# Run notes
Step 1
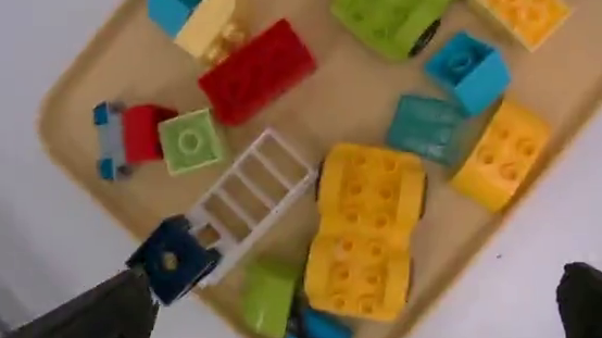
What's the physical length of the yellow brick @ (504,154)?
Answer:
6.1 centimetres
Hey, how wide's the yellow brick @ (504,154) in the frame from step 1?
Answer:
3.3 centimetres
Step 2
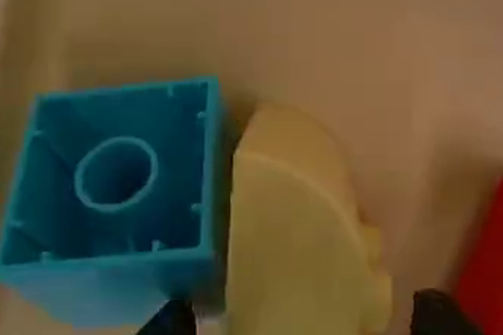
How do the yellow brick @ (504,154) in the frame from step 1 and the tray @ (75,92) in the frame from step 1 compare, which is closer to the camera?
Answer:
the yellow brick
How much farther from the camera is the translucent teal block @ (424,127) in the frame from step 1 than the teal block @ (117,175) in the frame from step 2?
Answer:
15.8 centimetres
